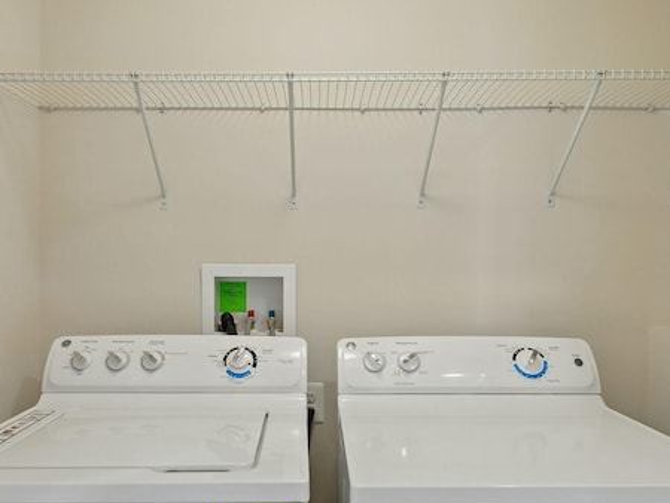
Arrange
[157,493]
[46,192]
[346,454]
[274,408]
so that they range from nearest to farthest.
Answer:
1. [157,493]
2. [346,454]
3. [274,408]
4. [46,192]

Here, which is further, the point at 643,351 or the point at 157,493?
the point at 643,351

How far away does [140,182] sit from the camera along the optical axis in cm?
183

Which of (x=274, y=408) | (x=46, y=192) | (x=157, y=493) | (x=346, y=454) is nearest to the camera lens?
(x=157, y=493)

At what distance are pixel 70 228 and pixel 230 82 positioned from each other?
75cm

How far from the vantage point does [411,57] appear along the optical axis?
1.84 m

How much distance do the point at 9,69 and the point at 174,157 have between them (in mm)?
549

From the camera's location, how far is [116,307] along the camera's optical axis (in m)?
1.82

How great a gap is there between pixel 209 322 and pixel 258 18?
106 cm

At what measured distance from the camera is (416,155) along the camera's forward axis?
1845mm

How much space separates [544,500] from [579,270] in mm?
1085

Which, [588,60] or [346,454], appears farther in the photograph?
[588,60]

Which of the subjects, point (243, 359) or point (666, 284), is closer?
point (243, 359)

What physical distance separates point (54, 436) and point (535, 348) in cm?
132

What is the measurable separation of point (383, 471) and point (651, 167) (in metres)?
1.49

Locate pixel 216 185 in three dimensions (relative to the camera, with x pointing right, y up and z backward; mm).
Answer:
(-411, 229, -1833)

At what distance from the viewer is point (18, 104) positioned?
5.52 ft

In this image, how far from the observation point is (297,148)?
1.84 meters

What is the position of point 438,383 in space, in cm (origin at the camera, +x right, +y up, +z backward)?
(30, -38, -155)

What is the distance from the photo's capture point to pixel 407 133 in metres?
1.85

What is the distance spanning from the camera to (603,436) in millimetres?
1277

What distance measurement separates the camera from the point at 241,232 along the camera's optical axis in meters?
1.83

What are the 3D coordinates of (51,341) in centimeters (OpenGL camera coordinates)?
(-99, -31, -182)
